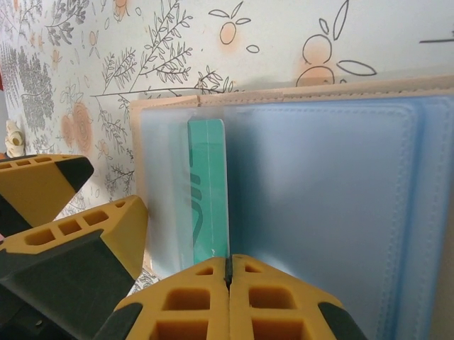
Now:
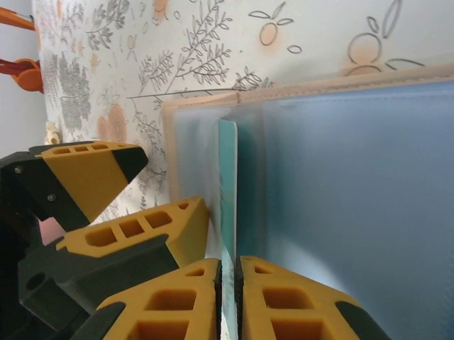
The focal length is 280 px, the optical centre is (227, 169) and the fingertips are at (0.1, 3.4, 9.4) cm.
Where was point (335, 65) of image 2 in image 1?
[290, 65]
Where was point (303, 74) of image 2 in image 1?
[261, 73]
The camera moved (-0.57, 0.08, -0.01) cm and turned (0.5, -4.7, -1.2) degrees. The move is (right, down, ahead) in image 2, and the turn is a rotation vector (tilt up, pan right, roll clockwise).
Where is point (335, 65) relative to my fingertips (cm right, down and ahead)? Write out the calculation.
Match in image 1: (290, 65)
Lens distortion: small
With the camera's turn undone = (290, 65) rotated by (-0.5, 4.7, 1.2) degrees = (317, 67)
Shift in x = 317 − 335 = -18 px
Pixels from centre = 317 − 227 = 90 px
Depth = (focal length × move right − pixels from centre × move ahead) / shift = (280 × (-0.57) − 90 × (-0.01)) / (-18) = (-159.6 − (-0.9)) / (-18) = -158.7 / (-18) = 8.8 cm
Right of the camera = (x − centre x) × depth / focal length = (335 − 227) × 8.8 / 280 = 3.4 cm
Down from the camera = (y − centre y) × depth / focal length = (65 − 169) × 8.8 / 280 = -3.3 cm
From the fingertips = (right, down, depth) − fingertips = (3.4, -3.3, 8.8) − (0.1, 3.4, 9.4) = (3.3, -6.7, -0.6) cm
Between the fingers? no
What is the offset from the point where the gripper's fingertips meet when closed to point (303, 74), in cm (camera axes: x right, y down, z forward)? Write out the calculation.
Match in image 1: (261, 73)
Lens distortion: small
With the camera's turn undone = (261, 73) rotated by (-0.5, 4.7, 1.2) degrees = (286, 75)
Shift in x = 286 − 303 = -17 px
Pixels from centre = 286 − 227 = 59 px
Depth = (focal length × move right − pixels from centre × move ahead) / shift = (280 × (-0.57) − 59 × (-0.01)) / (-17) = (-159.6 − (-0.59)) / (-17) = -159.01 / (-17) = 9.4 cm
Right of the camera = (x − centre x) × depth / focal length = (303 − 227) × 9.4 / 280 = 2.6 cm
Down from the camera = (y − centre y) × depth / focal length = (74 − 169) × 9.4 / 280 = -3.2 cm
From the fingertips = (right, down, depth) − fingertips = (2.6, -3.2, 9.4) − (0.1, 3.4, 9.4) = (2.5, -6.6, 0.0) cm
Between the fingers? no
